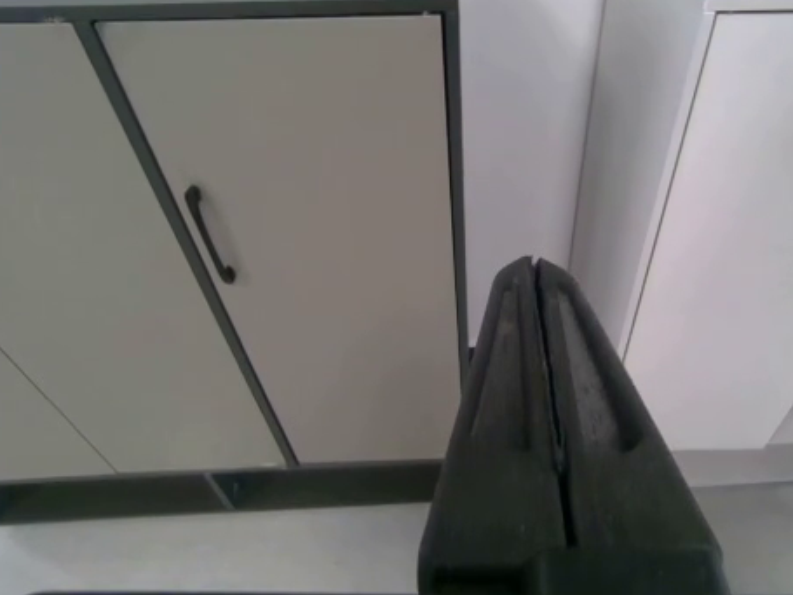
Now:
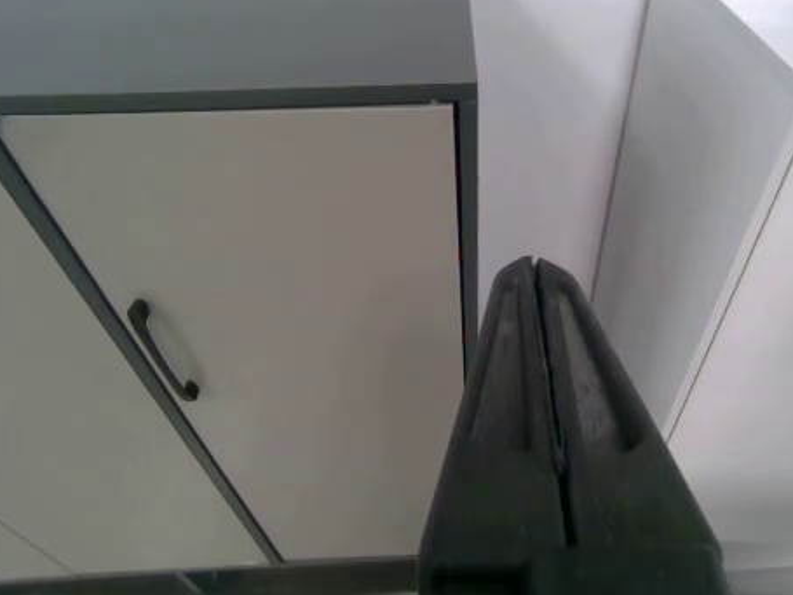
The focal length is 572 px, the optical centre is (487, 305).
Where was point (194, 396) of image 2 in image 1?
[231, 280]
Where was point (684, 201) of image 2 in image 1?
[635, 123]
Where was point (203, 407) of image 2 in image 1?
[237, 291]
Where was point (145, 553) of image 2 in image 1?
[180, 453]
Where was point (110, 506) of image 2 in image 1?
[154, 399]
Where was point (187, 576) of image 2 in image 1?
[213, 477]
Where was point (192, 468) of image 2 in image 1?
[226, 358]
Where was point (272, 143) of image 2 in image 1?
[304, 49]
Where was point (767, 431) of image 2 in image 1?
[716, 328]
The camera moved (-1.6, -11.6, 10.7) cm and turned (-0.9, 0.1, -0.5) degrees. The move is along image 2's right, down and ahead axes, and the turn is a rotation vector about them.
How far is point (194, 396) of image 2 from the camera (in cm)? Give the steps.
Match in image 1: (231, 280)
Lens distortion: small
With the camera's turn undone = (231, 280) rotated by (0.9, -0.1, 0.5) degrees = (230, 269)
Parallax in y = 269 - 396 = -127 px
Pixels from centre = 269 - 305 = -36 px
Depth = (focal length * move down - pixels from centre * move ahead) / parallax = (572 * (-11.6) - (-36) * 10.7) / (-127) = (-6635.2 - (-385.2)) / (-127) = -6250 / (-127) = 49.2 cm
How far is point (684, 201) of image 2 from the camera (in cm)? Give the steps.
Match in image 1: (635, 123)
Lens distortion: small
With the camera's turn undone = (635, 123) rotated by (0.9, -0.1, 0.5) degrees = (636, 114)
Parallax in y = 114 - 201 = -87 px
Pixels from centre = 114 - 305 = -191 px
Depth = (focal length * move down - pixels from centre * move ahead) / parallax = (572 * (-11.6) - (-191) * 10.7) / (-87) = (-6635.2 - (-2043.7)) / (-87) = -4591.5 / (-87) = 52.8 cm
